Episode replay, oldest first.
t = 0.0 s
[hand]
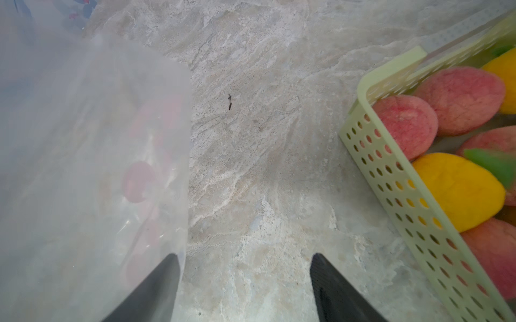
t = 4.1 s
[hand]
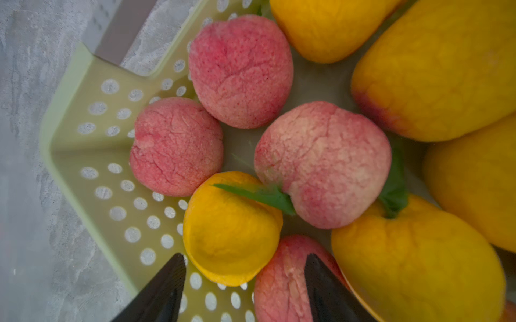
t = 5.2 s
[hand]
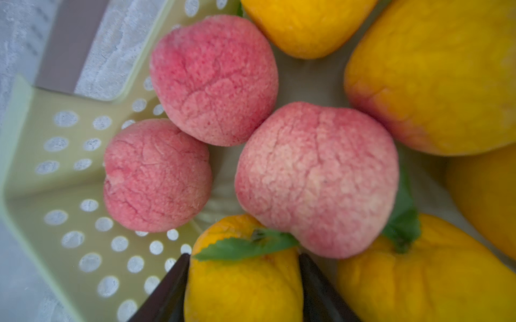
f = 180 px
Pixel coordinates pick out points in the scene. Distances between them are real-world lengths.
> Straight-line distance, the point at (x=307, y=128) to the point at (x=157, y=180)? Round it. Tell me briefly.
Just about 8 cm.
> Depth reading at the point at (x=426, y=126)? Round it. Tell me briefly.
Roughly 6 cm from the viewpoint.
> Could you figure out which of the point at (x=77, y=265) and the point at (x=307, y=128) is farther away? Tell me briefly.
The more distant is the point at (x=77, y=265).
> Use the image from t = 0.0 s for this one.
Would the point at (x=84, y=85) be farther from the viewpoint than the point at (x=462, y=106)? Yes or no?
Yes.
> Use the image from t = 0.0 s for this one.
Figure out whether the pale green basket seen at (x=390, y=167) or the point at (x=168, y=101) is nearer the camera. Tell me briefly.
The pale green basket seen at (x=390, y=167).
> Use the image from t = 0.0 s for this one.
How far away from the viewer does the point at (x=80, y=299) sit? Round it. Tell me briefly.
It's roughly 24 cm from the lens.
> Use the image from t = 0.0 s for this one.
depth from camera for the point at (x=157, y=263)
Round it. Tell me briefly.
Somewhere near 23 cm.
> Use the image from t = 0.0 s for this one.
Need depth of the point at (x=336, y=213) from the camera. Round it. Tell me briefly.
21 cm or so.
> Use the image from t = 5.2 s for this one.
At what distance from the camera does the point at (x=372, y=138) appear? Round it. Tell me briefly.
About 7 cm from the camera.
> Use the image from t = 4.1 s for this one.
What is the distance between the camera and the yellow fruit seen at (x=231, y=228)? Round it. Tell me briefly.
Looks like 10 cm.
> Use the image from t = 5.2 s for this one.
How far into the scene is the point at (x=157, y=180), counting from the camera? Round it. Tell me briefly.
It's roughly 9 cm from the lens.
